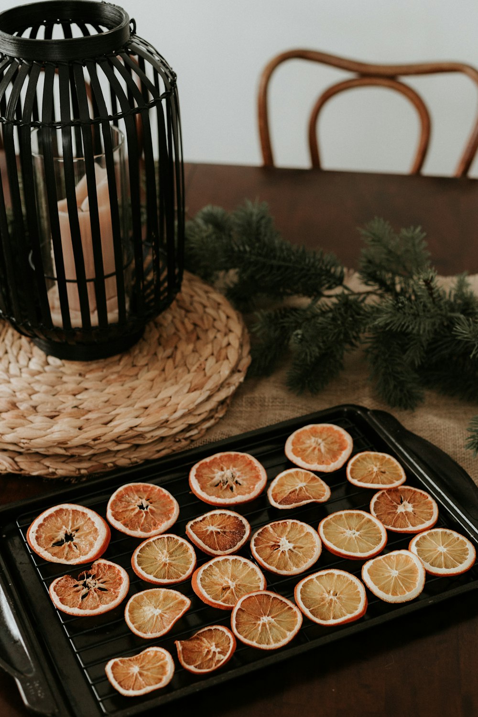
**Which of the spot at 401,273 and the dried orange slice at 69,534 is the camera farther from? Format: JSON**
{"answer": "spot at 401,273"}

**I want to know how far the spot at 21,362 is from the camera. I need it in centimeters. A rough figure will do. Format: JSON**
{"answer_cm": 103}

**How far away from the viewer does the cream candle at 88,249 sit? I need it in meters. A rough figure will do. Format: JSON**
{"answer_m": 0.98}

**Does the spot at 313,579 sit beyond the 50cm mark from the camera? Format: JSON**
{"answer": true}

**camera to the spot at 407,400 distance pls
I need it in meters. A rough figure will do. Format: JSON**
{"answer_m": 1.05}

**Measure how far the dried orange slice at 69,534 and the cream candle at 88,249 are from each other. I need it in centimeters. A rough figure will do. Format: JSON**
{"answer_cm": 26}

